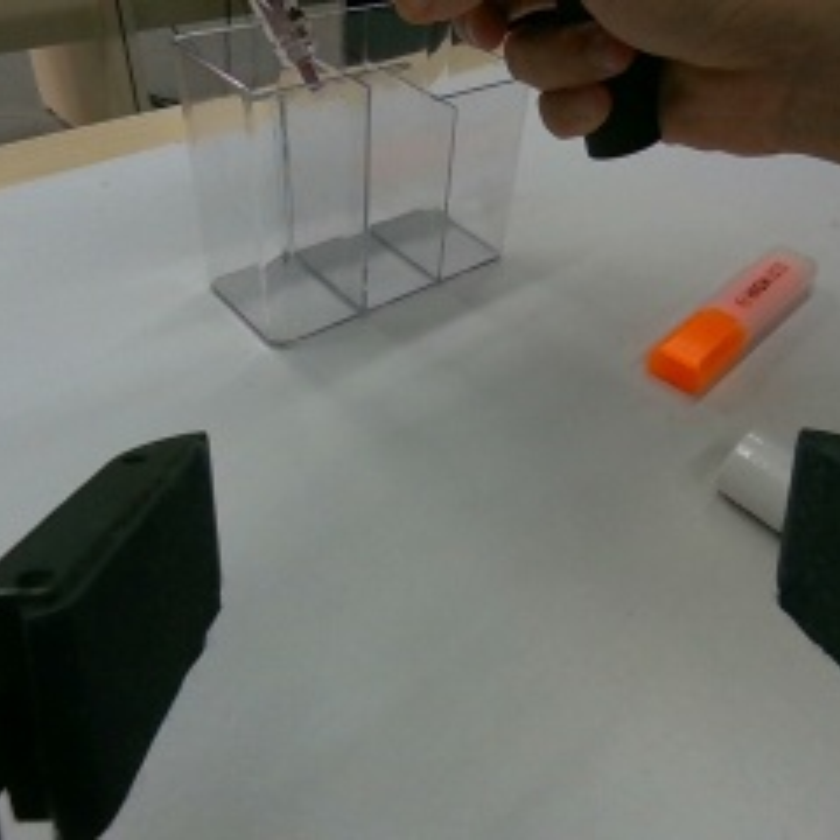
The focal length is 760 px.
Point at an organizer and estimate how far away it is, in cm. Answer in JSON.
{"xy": [351, 169], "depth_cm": 27.0}
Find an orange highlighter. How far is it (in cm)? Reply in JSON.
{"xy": [768, 288], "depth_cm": 33.8}
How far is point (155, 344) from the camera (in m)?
0.302
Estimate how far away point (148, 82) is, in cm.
174.8
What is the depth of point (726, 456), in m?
0.254
